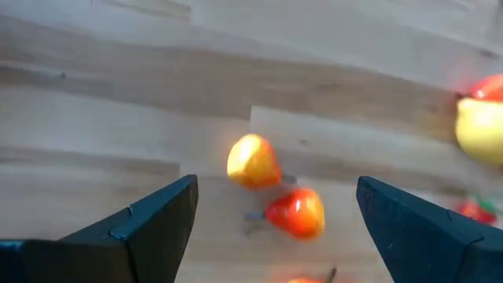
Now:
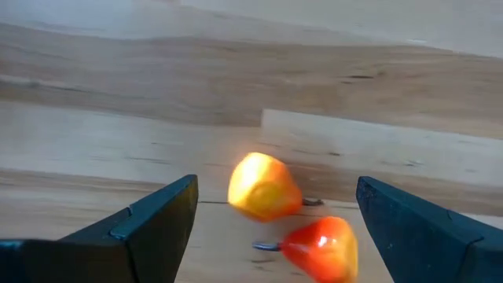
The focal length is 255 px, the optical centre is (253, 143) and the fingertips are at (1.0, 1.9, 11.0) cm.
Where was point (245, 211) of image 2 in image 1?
[241, 182]
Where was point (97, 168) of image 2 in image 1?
[109, 148]
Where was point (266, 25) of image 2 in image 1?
[254, 44]
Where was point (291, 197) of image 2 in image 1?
[275, 172]
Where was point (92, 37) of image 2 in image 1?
[111, 41]
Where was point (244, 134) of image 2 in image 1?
[235, 125]
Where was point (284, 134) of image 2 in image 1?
[267, 125]
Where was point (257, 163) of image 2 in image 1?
[251, 144]
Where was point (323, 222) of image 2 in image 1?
[298, 193]
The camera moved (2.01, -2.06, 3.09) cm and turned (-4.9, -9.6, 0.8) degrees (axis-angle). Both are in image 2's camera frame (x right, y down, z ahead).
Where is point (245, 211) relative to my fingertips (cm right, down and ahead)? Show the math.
Match in image 1: (241, 182)
Lens distortion: small
Corrected for the turn = (241, 182) rotated by (4.9, 9.6, -0.8) degrees = (284, 160)
Shift in y = 160 - 211 = -51 px
Pixels from centre = 160 - 143 = 17 px
Depth = (focal length * move down - pixels from centre * move ahead) / shift = (255 * (-2.06) - 17 * 3.09) / (-51) = (-525.3 - 52.53) / (-51) = -577.83 / (-51) = 11.3 cm
Right of the camera = (x - centre x) * depth / focal length = (245 - 253) * 11.3 / 255 = -0.4 cm
Down from the camera = (y - centre y) * depth / focal length = (211 - 143) * 11.3 / 255 = 3.0 cm
Offset = (right, down, depth) - fingertips = (-0.4, 3.0, 11.3) - (1.0, 1.9, 11.0) = (-1.4, 1.1, 0.3) cm
Between the fingers? maybe
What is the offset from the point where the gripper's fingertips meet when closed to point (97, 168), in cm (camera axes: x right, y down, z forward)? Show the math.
Match in image 1: (109, 148)
Lens distortion: small
Corrected for the turn = (109, 148) rotated by (4.9, 9.6, -0.8) degrees = (161, 128)
Shift in x = 161 - 97 = 64 px
Pixels from centre = 161 - 253 = -92 px
Depth = (focal length * move right - pixels from centre * move ahead) / shift = (255 * 2.01 - (-92) * 3.09) / 64 = (512.55 - (-284.28)) / 64 = 796.83 / 64 = 12.5 cm
Right of the camera = (x - centre x) * depth / focal length = (97 - 253) * 12.5 / 255 = -7.6 cm
Down from the camera = (y - centre y) * depth / focal length = (168 - 143) * 12.5 / 255 = 1.2 cm
Offset = (right, down, depth) - fingertips = (-7.6, 1.2, 12.5) - (1.0, 1.9, 11.0) = (-8.6, -0.7, 1.5) cm
Between the fingers? no
